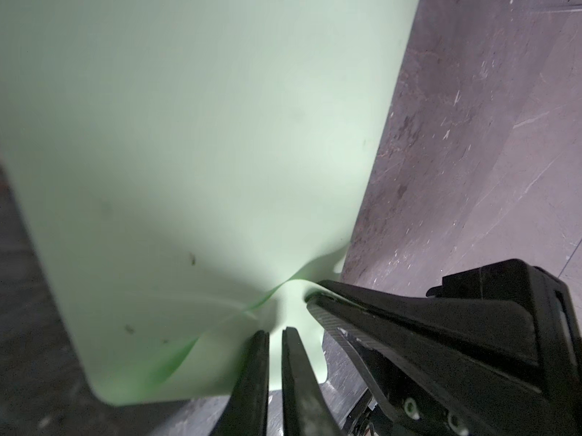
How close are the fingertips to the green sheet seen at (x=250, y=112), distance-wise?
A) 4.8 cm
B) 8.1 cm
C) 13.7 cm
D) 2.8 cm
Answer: B
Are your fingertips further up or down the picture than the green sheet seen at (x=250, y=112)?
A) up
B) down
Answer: B
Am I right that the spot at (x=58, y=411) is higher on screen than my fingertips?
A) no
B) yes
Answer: A
